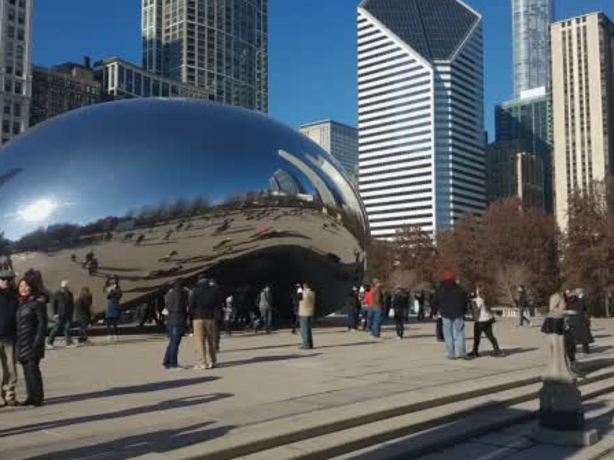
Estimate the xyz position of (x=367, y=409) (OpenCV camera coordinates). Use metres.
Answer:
(0.68, 2.02, 7.34)

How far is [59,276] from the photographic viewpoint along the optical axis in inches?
632

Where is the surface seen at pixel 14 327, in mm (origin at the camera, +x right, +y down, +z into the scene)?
(-3440, 1150, 7938)

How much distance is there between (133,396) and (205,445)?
3021 mm

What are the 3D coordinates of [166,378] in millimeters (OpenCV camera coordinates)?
(-2119, 2251, 10082)

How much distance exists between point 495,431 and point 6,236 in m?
12.7

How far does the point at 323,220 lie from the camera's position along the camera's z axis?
1958 cm

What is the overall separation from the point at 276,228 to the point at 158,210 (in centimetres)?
341

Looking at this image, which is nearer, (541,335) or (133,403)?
(133,403)

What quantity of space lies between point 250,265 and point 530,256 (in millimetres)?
47646

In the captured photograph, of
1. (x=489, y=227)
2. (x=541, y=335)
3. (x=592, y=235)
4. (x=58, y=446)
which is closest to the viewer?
(x=58, y=446)

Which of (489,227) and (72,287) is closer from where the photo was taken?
(72,287)

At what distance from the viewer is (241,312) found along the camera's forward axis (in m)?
21.3

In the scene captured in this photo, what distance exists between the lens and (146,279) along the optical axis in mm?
16728

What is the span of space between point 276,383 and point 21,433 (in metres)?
3.72

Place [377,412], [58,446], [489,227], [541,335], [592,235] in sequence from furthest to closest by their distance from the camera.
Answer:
[489,227] → [592,235] → [541,335] → [377,412] → [58,446]

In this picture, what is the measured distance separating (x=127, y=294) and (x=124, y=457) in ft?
38.4

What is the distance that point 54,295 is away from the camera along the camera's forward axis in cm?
1591

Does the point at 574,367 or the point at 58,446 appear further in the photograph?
the point at 574,367

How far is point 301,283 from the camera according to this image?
2098 cm

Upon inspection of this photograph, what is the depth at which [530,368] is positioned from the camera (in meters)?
11.3

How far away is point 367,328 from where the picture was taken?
22.1 meters

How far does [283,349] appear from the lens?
1443cm
